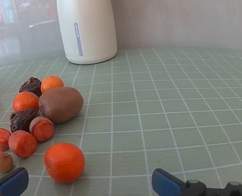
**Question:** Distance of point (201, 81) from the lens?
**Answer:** 13.2 in

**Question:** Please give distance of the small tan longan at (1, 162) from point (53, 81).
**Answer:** 6.1 in

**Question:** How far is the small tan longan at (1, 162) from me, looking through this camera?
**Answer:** 6.6 in

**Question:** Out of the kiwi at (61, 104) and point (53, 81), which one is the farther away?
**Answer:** point (53, 81)

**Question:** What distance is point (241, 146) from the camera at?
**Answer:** 7.6 in

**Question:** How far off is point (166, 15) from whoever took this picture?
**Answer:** 19.1 in

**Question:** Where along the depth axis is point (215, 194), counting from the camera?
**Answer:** 3.0 in

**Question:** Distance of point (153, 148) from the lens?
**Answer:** 8.0 in

